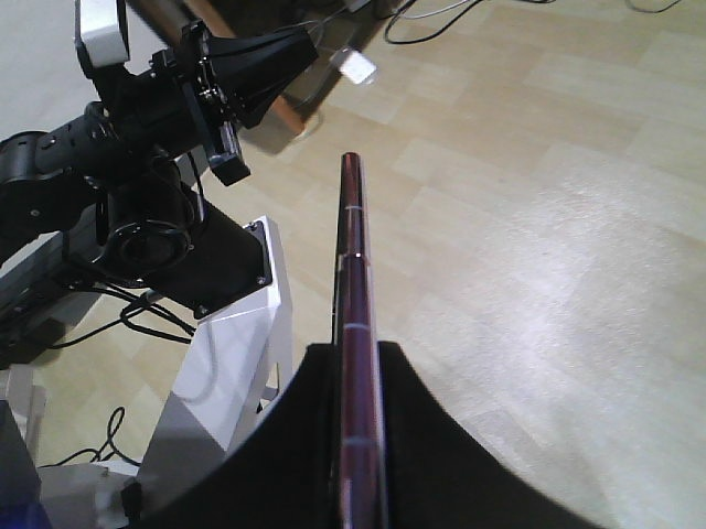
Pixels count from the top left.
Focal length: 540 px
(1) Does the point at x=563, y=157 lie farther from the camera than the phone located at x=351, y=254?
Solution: Yep.
